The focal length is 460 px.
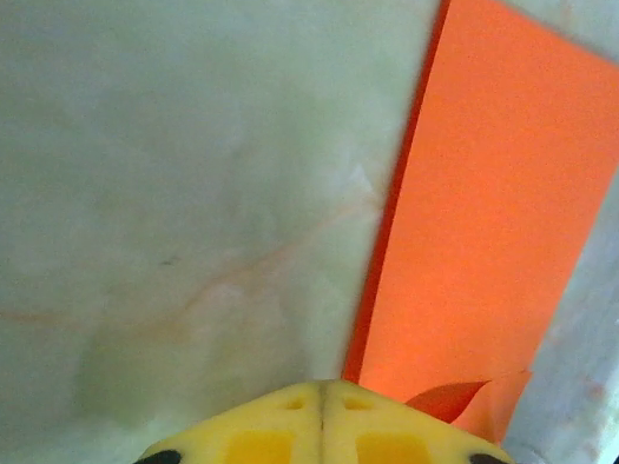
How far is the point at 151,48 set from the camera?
0.056 meters

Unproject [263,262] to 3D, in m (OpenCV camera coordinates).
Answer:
(-0.008, 0.005, 0.078)

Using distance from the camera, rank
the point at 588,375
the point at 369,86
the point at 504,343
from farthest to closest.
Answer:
the point at 588,375
the point at 504,343
the point at 369,86

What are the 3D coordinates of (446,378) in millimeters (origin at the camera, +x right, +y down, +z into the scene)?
(40, 43, 133)

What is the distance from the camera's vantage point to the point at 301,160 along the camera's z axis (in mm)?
76

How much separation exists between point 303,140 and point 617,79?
11.5 cm

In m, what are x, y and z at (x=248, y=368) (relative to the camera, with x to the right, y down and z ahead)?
(-0.011, 0.025, 0.085)

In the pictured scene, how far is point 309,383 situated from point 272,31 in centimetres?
6.1

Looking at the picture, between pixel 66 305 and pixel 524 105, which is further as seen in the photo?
pixel 524 105

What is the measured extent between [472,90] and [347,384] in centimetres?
6.5

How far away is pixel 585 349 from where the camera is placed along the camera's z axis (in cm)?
21.3

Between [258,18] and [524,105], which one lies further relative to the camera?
[524,105]

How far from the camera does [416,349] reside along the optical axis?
0.118 metres

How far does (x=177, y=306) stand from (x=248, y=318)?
14 millimetres

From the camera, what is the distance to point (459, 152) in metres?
0.101

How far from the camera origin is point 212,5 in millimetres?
59

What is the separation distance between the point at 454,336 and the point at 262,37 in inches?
3.81

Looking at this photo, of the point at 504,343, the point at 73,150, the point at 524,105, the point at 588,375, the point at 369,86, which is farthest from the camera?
the point at 588,375

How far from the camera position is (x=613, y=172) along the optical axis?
16.0 centimetres

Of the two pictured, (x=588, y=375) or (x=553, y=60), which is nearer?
(x=553, y=60)

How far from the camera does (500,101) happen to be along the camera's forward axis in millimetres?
104

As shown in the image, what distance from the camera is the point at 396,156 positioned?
89 millimetres
